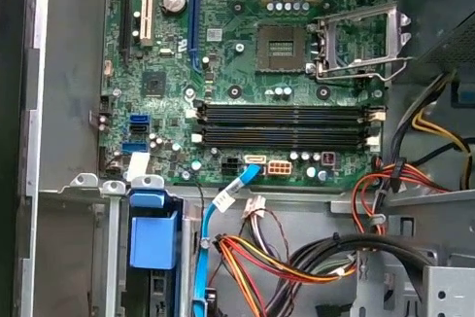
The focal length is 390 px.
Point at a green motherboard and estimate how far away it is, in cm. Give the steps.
Position in the image: (213, 100)
Opposite edges: (103, 73), (383, 83)
Size in pixels = sqrt((383 - 103)**2 + (83 - 73)**2) = 280 px
Real size ~ 24.0 cm
Depth = focal length * real size / size in pixels = 390 * 24.0 / 280 = 33.4 cm
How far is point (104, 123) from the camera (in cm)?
33.9
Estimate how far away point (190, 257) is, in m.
0.216
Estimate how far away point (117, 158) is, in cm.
34.1
